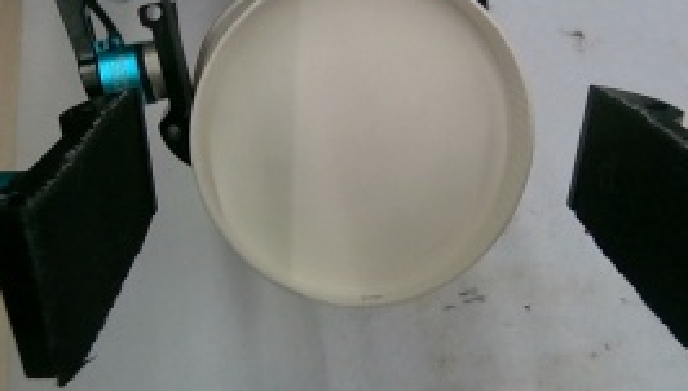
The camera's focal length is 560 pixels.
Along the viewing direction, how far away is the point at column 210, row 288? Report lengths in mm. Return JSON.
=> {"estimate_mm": 204}
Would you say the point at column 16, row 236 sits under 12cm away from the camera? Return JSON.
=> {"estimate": true}
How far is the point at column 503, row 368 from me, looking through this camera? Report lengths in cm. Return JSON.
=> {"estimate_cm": 20.4}
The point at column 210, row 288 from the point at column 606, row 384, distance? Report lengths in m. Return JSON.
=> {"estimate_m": 0.144}
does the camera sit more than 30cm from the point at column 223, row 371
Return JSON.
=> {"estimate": false}
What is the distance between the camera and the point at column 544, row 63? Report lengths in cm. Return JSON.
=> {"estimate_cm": 26.5}
